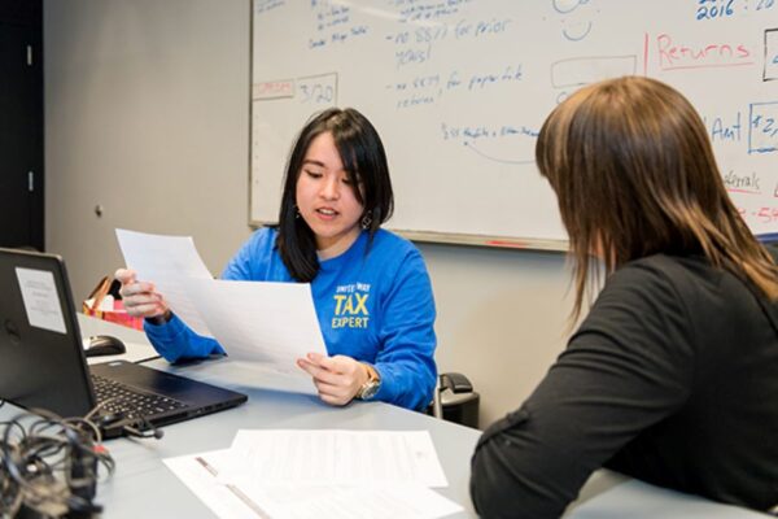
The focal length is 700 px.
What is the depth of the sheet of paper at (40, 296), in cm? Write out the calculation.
Opposite edges: (16, 267), (65, 333)
True size ≈ 11.7 cm
Apparent size = √((65 − 16)² + (333 − 267)²) = 82 px
Depth = focal length × true size ÷ apparent size = 700 × 11.7 ÷ 82 = 99.9 cm
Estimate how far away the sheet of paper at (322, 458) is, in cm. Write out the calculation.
Opposite edges: (224, 455), (439, 461)
True size ≈ 30.4 cm
Apparent size = √((439 − 224)² + (461 − 455)²) = 215 px
Depth = focal length × true size ÷ apparent size = 700 × 30.4 ÷ 215 = 99.0 cm
